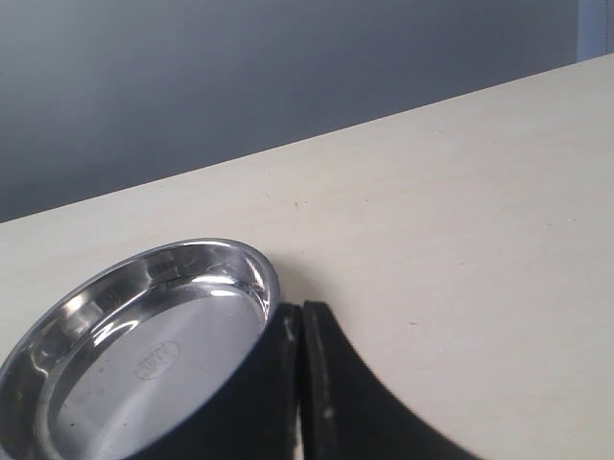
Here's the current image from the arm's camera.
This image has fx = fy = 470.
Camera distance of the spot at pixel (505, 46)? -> 84.9 centimetres
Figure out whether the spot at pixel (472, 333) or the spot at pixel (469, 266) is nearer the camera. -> the spot at pixel (472, 333)
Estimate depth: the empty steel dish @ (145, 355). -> 35.9 centimetres
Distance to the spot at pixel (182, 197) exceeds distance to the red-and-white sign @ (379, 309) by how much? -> There isn't a red-and-white sign in this view.
